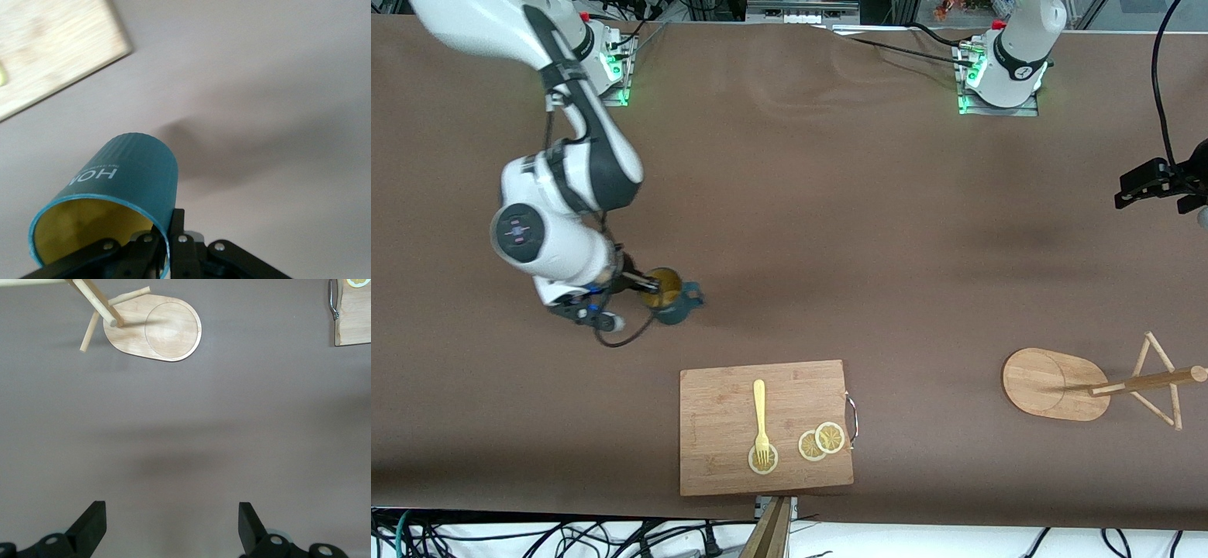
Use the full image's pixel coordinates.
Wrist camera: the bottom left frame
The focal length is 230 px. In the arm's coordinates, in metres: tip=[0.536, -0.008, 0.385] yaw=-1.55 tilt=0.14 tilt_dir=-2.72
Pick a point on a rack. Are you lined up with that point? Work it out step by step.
Rack: at (159, 328)
Going straight down, the gripper lands at: (174, 412)
Gap right in the image ≈ -0.028 m
Gap up in the image ≈ 0.194 m
Image right, in the arm's axes = (cos(yaw), sin(yaw)) = (cos(-1.55), sin(-1.55)) = (0.021, -1.000)
Image up, in the arm's axes = (-sin(yaw), cos(yaw)) = (1.000, 0.021)
Move = gap right × image right + gap up × image up = -0.028 × (0.021, -1.000) + 0.194 × (1.000, 0.021) = (0.193, 0.032) m
New position = tip + move = (0.536, -0.008) + (0.193, 0.032) = (0.729, 0.024) m
Distance to move = √(0.193² + 0.032²) = 0.196 m
Lined up (within 0.02 m)? 0.196 ≥ 0.02, so no
